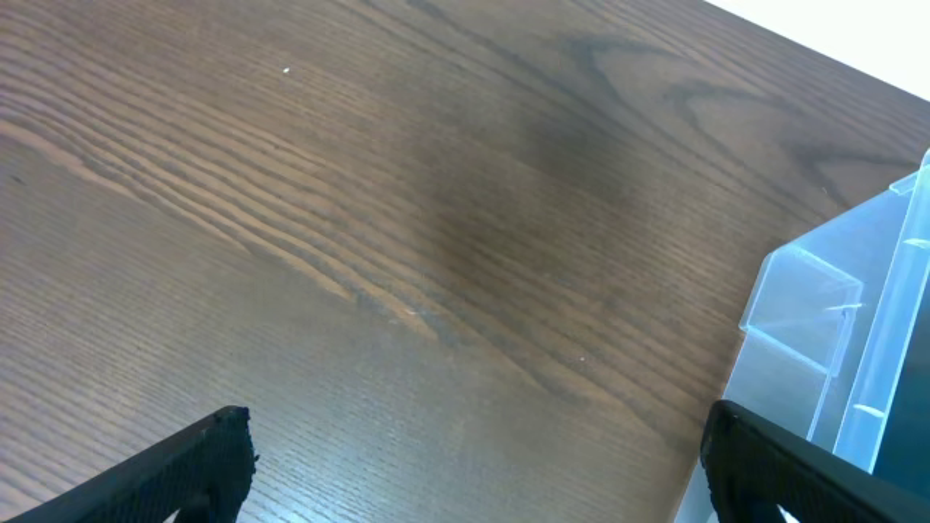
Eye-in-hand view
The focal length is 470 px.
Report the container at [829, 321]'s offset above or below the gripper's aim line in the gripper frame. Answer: 11.2 centimetres down
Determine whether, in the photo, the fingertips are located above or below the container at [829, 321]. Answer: below
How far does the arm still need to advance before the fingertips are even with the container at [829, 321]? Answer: 21.0 centimetres
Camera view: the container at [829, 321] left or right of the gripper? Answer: right
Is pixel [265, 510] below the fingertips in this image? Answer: yes
